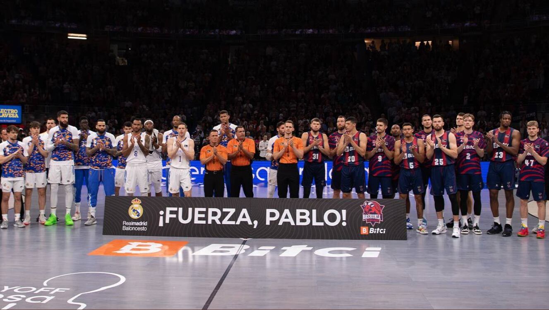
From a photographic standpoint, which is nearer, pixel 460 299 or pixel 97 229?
pixel 460 299

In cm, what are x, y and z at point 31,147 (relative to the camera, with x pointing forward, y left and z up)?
(1077, 485, 15)

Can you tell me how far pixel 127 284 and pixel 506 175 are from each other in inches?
280

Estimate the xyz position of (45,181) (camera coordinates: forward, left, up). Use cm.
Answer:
(1118, 474, -56)

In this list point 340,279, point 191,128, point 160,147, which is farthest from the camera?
point 191,128

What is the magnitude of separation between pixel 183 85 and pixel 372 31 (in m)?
10.7

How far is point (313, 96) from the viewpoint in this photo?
84.9ft

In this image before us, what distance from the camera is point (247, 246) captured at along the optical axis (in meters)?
9.16

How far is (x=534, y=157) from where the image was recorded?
32.1 feet

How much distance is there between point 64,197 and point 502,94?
18.6 meters

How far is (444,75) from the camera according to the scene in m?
26.5

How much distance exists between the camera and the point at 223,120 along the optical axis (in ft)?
37.8

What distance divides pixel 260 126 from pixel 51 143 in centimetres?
1167

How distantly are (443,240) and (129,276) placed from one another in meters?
5.59

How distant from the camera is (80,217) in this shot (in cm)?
1185

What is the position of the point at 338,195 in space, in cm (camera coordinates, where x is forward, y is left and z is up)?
(1104, -130, -82)

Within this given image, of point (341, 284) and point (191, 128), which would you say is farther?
point (191, 128)

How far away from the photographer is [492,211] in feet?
34.1

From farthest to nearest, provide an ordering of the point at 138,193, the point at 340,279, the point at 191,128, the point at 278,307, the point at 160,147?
1. the point at 191,128
2. the point at 138,193
3. the point at 160,147
4. the point at 340,279
5. the point at 278,307

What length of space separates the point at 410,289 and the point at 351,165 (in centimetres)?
421

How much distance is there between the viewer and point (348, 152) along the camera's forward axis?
10641 millimetres

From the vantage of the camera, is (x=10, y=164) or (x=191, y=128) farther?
(x=191, y=128)

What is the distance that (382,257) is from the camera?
833 cm
